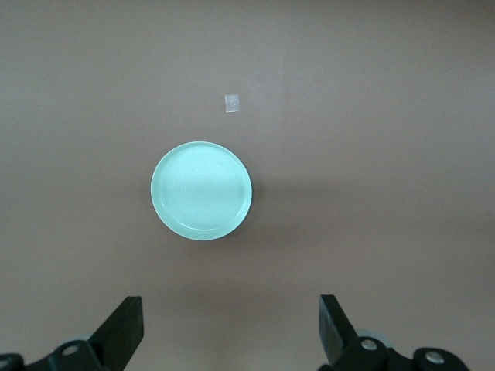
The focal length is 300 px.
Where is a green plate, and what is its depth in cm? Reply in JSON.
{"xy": [202, 191], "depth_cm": 56.2}
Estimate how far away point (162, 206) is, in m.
0.562
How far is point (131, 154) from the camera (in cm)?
55.2
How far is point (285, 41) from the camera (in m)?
0.507
